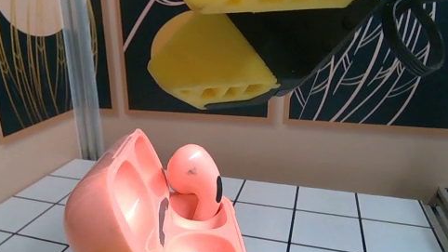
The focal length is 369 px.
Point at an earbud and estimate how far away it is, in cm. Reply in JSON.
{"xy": [195, 179], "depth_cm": 10.2}
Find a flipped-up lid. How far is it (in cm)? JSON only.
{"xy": [109, 214], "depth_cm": 7.0}
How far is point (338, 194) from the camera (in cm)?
65.2
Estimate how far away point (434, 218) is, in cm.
59.4
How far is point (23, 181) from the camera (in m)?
0.71
